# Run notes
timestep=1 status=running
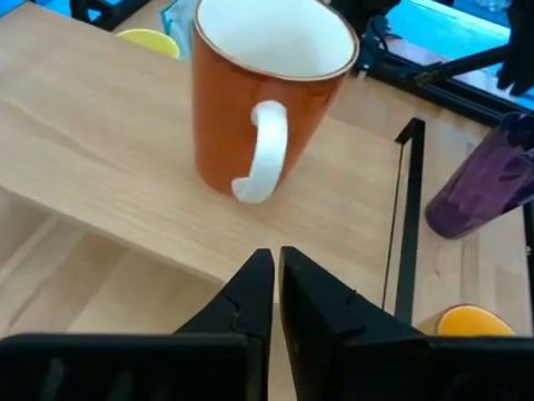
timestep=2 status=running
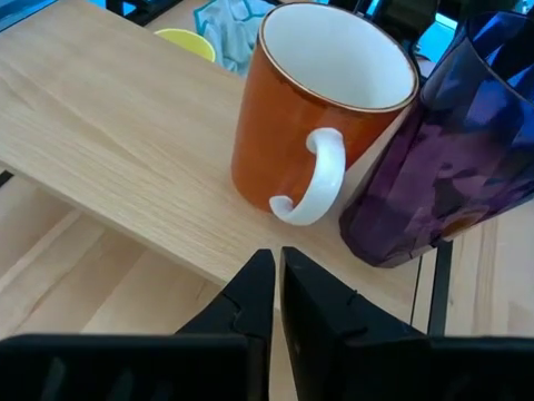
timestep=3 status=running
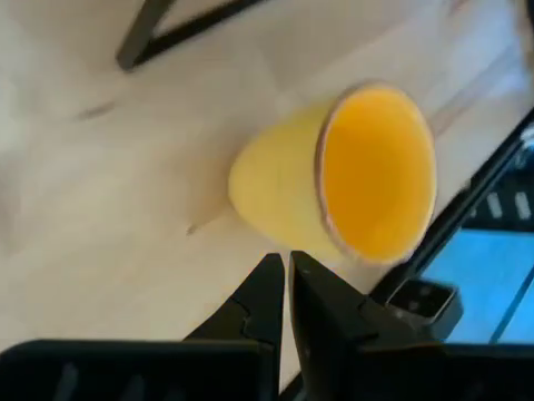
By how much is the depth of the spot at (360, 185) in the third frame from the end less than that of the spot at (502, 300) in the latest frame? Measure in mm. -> 2079 millimetres
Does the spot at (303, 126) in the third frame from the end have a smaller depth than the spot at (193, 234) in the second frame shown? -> Yes
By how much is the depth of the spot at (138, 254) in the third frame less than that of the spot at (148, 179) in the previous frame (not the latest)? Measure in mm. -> 49 millimetres
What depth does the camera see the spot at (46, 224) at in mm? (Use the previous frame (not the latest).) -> 364 millimetres
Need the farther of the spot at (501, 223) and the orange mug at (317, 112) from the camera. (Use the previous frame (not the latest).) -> The spot at (501, 223)
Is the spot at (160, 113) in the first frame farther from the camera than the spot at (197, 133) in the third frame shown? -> Yes
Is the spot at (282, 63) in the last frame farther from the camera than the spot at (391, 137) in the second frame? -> Yes
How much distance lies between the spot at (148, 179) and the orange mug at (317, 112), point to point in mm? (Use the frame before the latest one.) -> 141 millimetres
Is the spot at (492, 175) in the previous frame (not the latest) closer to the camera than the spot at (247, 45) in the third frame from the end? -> Yes
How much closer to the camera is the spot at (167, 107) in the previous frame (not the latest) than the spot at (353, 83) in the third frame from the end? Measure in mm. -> 346 millimetres
